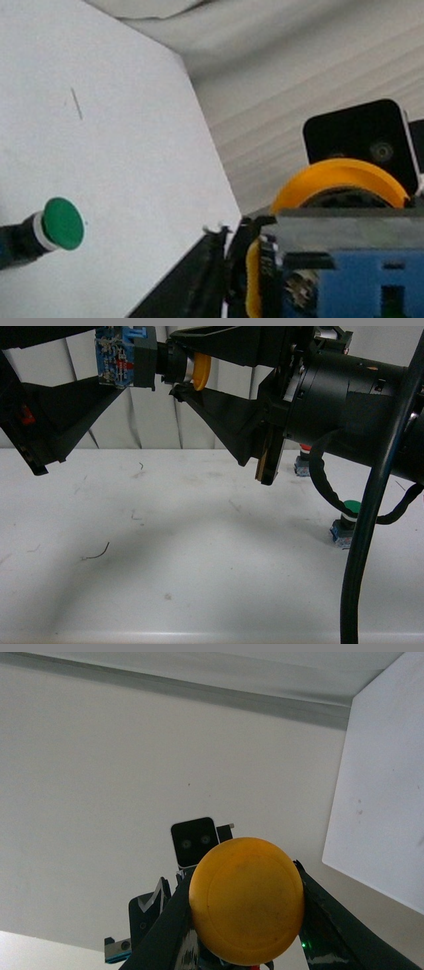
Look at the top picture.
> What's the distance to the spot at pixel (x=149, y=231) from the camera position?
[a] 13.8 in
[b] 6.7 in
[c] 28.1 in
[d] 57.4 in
c
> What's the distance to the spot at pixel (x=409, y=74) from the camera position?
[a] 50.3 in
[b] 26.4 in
a
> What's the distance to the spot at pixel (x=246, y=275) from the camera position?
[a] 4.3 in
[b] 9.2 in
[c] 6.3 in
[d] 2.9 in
a
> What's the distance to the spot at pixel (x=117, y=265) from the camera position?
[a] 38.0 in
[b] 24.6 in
b
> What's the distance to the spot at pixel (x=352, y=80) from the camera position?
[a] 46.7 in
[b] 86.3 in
a
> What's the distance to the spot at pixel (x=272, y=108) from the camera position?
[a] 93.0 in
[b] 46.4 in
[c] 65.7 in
b
